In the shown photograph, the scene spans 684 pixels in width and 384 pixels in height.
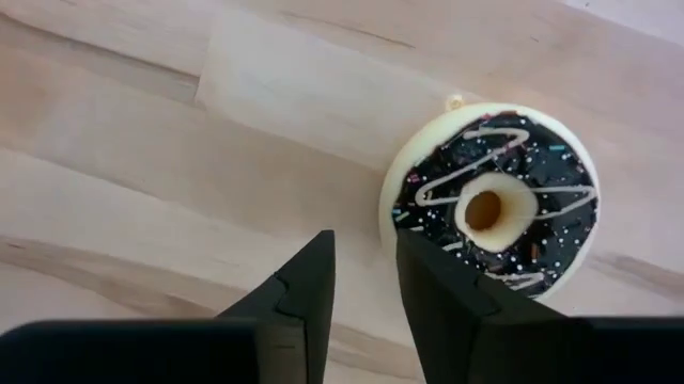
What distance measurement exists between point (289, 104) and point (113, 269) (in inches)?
4.57

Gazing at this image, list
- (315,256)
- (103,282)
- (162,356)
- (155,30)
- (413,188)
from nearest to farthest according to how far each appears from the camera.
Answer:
(162,356), (315,256), (413,188), (155,30), (103,282)

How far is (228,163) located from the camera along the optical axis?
15.6 centimetres

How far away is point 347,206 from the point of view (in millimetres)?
158

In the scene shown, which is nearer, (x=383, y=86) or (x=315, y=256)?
(x=315, y=256)

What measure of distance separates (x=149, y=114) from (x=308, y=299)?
0.13m

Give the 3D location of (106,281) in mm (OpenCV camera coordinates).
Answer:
(-113, 44, 167)

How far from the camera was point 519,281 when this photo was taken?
0.13 m

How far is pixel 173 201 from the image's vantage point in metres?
0.16

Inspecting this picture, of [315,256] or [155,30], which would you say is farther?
[155,30]

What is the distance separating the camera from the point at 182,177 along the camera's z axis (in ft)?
0.52

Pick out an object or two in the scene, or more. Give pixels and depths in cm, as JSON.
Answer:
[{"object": "doughnut", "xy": [492, 203], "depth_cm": 15.0}]

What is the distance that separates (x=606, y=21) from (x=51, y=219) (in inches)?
10.26

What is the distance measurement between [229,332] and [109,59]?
0.531ft

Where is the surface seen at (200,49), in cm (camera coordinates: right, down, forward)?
(-5.9, -6.0, 14.8)

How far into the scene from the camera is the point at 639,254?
0.16 meters

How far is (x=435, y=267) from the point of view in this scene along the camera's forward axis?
0.08 metres

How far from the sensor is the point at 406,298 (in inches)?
3.80
